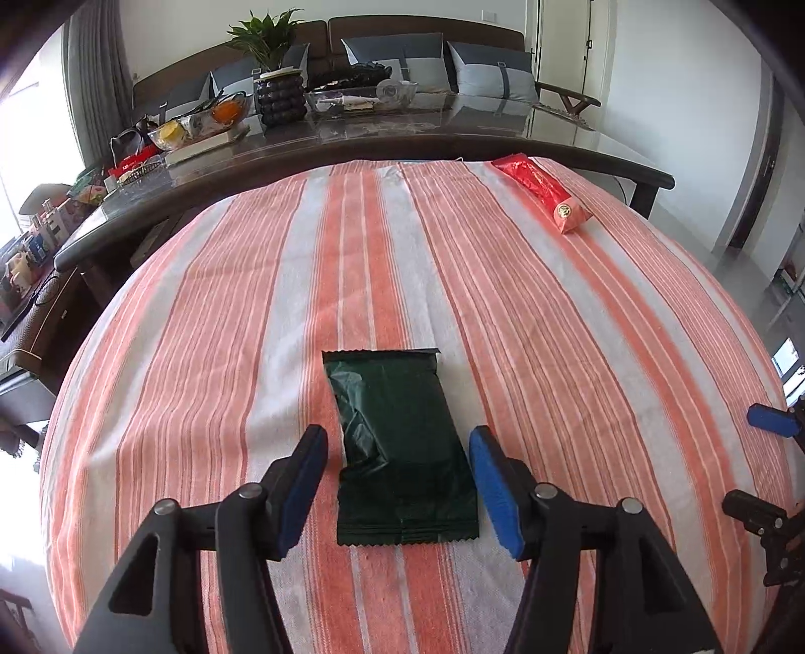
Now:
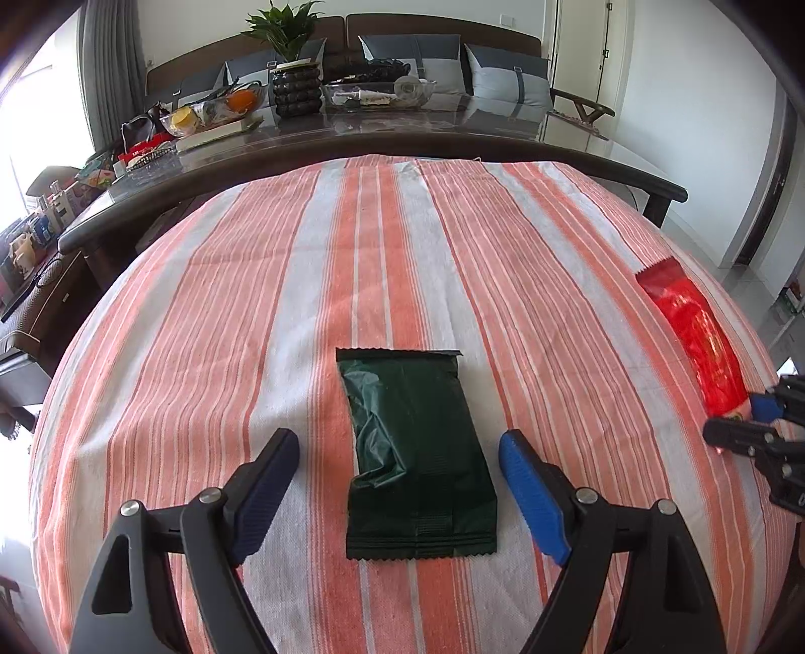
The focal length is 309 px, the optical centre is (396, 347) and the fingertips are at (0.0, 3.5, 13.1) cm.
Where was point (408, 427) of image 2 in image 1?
[390, 422]
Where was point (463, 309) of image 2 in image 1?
[443, 309]
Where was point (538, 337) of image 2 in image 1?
[516, 333]
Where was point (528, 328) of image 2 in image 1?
[506, 324]
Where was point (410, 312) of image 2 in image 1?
[392, 315]
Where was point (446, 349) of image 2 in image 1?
[425, 348]
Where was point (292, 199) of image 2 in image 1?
[279, 210]
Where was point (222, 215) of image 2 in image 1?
[213, 229]
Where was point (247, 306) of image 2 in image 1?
[241, 316]
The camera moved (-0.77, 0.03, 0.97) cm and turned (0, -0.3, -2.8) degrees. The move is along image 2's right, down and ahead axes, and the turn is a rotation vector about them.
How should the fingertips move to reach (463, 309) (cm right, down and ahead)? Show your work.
Match in image 1: (443, 309)
Lens distortion: small
Without the rotation = (443, 309) rotated by (0, 0.3, 2.8) degrees = (446, 311)
Parallax in x = 446 − 463 = -17 px
Pixels from centre = 446 − 396 = 50 px
Depth = (focal length × move right − pixels from centre × move ahead) / parallax = (309 × (-0.77) − 50 × 0.97) / (-17) = (-237.93 − 48.5) / (-17) = -286.43 / (-17) = 16.8 cm
Right of the camera = (x − centre x) × depth / focal length = (463 − 396) × 16.8 / 309 = 3.6 cm
Down from the camera = (y − centre y) × depth / focal length = (309 − 347) × 16.8 / 309 = -2.1 cm
From the fingertips = (right, down, depth) − fingertips = (3.6, -2.1, 16.8) − (0.0, 3.5, 13.1) = (3.6, -5.6, 3.7) cm
Is that point where the fingertips would close? no
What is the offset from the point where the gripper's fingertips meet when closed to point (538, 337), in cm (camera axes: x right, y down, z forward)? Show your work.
Match in image 1: (516, 333)
Lens distortion: too large to triangulate
Depth ≈ 14.8 cm
Right of the camera ≈ 7.3 cm
Down from the camera ≈ -0.5 cm
From the fingertips = (right, down, depth) − fingertips = (7.3, -0.5, 14.8) − (0.0, 3.5, 13.1) = (7.3, -4.0, 1.7) cm
Is that point where the fingertips would close? no
